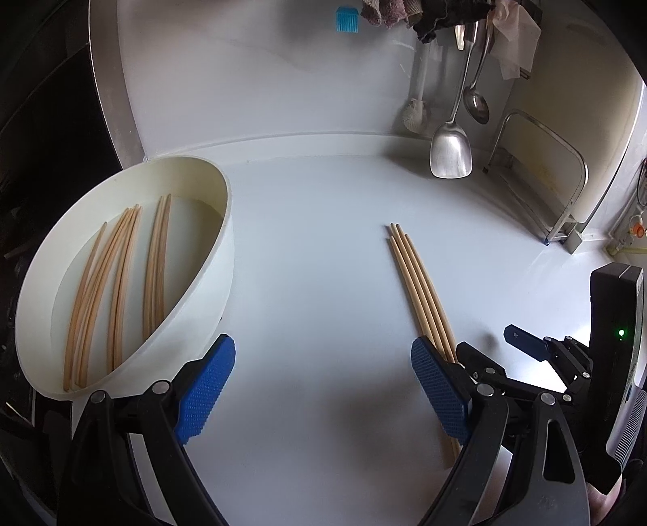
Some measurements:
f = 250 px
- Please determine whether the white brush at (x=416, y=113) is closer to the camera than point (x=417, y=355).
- no
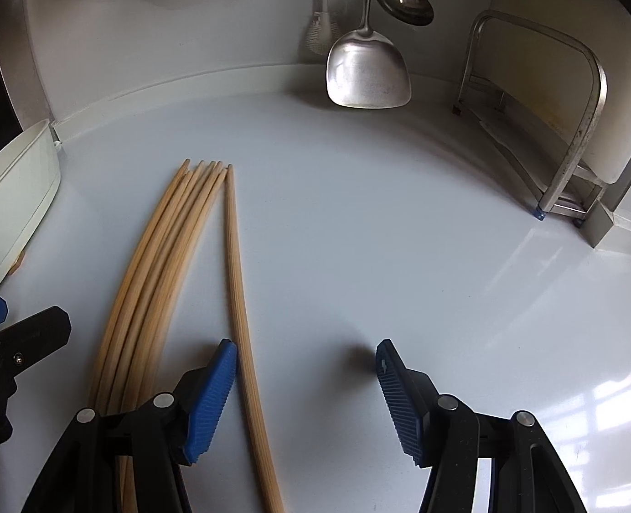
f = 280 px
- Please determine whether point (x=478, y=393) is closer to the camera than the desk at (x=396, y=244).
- yes
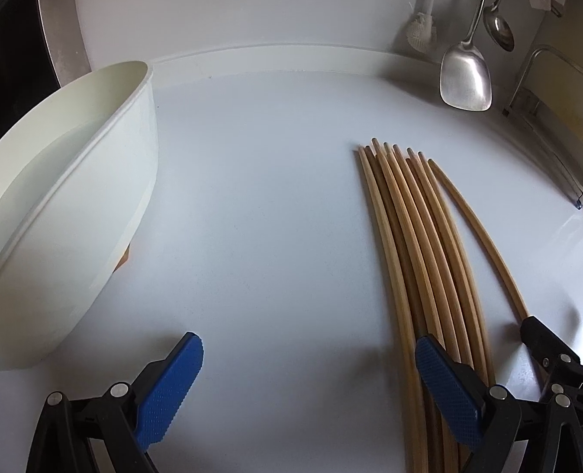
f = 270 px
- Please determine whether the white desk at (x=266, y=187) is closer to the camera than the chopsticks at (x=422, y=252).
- no
